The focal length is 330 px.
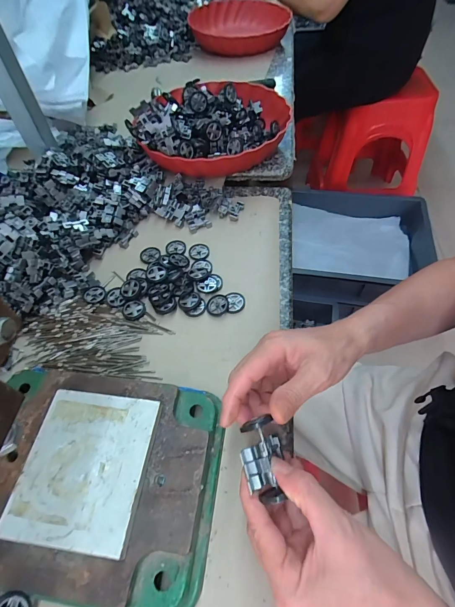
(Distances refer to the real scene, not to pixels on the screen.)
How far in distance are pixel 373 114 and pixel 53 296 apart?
116.3 cm

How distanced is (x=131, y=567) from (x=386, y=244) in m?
1.258

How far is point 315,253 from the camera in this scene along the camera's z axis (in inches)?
47.68

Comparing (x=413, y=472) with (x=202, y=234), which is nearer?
(x=413, y=472)

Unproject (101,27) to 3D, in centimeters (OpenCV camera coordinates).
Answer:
(-26.7, -58.4, 69.7)

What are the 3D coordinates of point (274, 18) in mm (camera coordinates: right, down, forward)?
(115, -696, 805)

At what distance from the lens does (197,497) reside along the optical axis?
24.7 cm

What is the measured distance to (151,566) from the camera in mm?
235

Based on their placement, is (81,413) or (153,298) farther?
(153,298)

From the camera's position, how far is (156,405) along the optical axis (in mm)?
276

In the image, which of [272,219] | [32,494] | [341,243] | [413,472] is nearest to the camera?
[32,494]

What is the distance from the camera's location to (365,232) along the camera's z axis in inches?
48.44

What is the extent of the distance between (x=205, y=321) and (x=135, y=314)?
0.275ft

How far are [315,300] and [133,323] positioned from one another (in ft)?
2.630

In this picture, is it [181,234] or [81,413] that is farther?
[181,234]

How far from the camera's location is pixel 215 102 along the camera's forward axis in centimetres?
49.0

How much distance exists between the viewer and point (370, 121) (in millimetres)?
1121

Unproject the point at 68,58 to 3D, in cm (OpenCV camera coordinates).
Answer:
(-26.6, -40.7, 54.9)

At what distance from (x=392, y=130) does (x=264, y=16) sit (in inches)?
21.78

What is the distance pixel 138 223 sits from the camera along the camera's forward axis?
48.5 centimetres

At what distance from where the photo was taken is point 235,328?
373 mm

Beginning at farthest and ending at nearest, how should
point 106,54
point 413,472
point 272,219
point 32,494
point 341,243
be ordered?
point 341,243
point 106,54
point 272,219
point 413,472
point 32,494

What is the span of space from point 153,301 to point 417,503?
0.363 m
